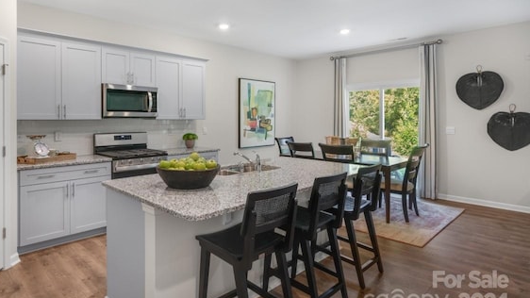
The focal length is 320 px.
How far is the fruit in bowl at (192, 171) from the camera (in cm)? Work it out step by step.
Endpoints: (161, 179), (219, 165)
Real size ≈ 36.5 cm
Apparent size = √((219 - 161)² + (179 - 165)²) = 60 px
Depth = focal length · real size / apparent size = 320 · 36.5 / 60 = 194.7 cm
